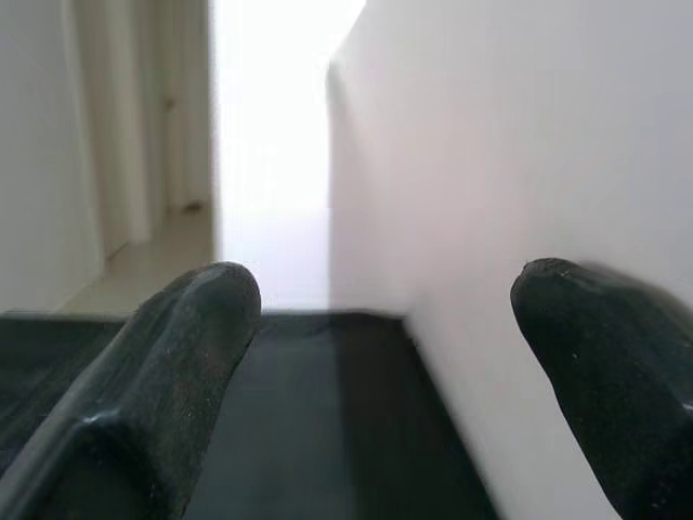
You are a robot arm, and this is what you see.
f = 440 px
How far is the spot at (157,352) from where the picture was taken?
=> 0.063 m
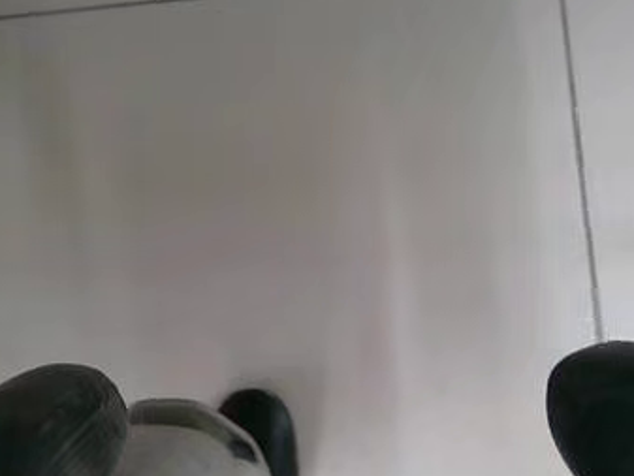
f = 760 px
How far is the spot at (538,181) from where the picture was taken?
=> 0.641 m
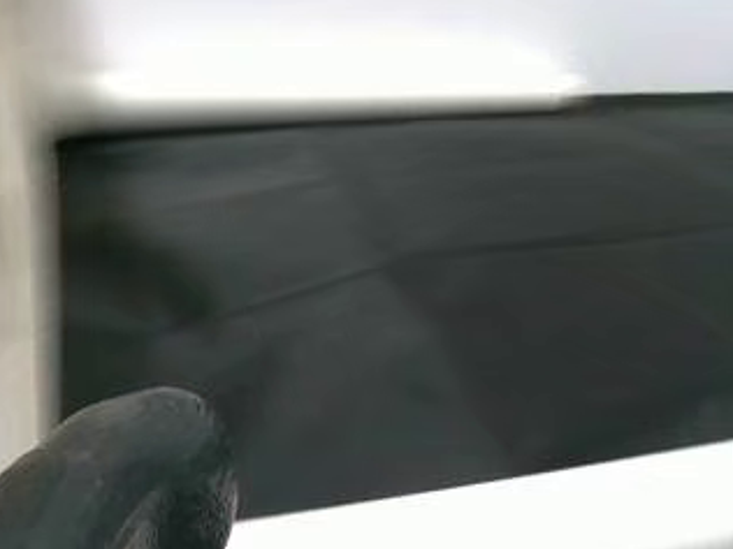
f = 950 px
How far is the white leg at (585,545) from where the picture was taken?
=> 0.215 m
